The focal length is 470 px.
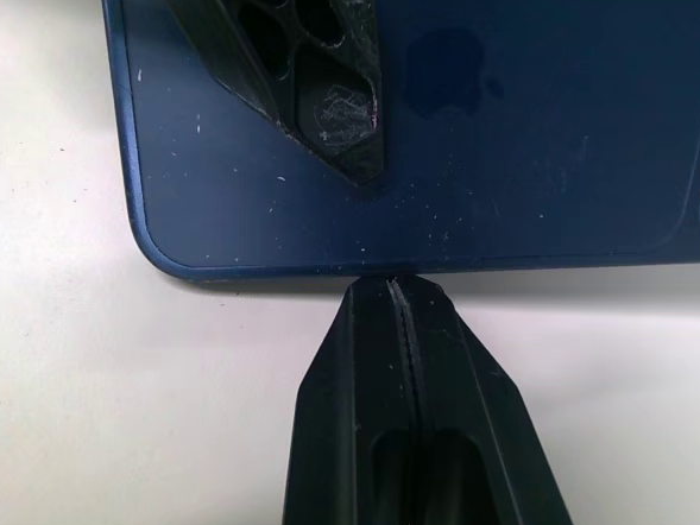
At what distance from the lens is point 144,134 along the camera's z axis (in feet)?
0.277

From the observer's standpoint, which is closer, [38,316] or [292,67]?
[292,67]

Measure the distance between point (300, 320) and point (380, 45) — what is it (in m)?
0.061

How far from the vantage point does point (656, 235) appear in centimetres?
9.8

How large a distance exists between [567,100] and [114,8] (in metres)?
0.085

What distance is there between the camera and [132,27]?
3.16 inches

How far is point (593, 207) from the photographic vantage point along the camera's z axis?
96 millimetres

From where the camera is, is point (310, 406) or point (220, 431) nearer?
point (310, 406)

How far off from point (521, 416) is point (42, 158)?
10.9 centimetres

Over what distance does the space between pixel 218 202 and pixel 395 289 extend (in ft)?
0.122

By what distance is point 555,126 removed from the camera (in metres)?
0.092

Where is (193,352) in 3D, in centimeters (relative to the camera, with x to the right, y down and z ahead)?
(-3.5, 2.0, 10.5)

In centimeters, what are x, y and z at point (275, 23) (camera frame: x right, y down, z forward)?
(-1.1, -3.5, 6.8)

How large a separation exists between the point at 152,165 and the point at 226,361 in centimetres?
4.6

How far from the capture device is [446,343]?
0.230 ft

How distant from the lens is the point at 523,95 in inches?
3.55

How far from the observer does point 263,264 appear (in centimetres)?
9.2

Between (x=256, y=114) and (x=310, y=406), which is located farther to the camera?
(x=256, y=114)

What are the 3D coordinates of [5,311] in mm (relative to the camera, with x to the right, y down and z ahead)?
(-73, 11, 98)

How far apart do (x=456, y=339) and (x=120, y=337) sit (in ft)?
0.242

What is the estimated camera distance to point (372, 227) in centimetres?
9.1
